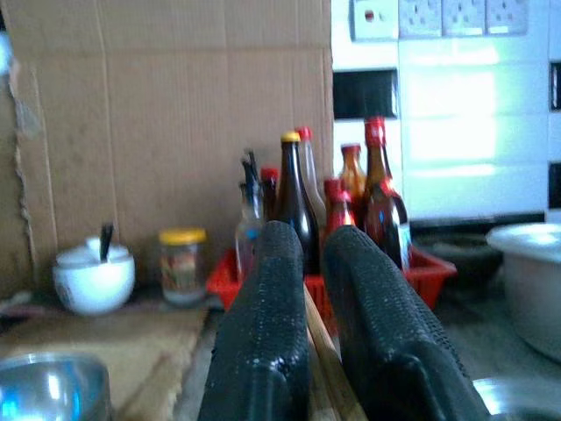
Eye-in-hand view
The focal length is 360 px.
camera-to-point at x=29, y=361 distance: 0.276 meters
estimated 3D distance, the point at x=121, y=80 to the point at x=542, y=166: 0.808 meters
Euclidean distance the point at x=142, y=328 to the point at x=104, y=64: 0.457 meters
the point at x=542, y=166 depth estimate: 0.690 meters
the point at x=121, y=80/the point at x=142, y=328 farther from lens: the point at x=121, y=80
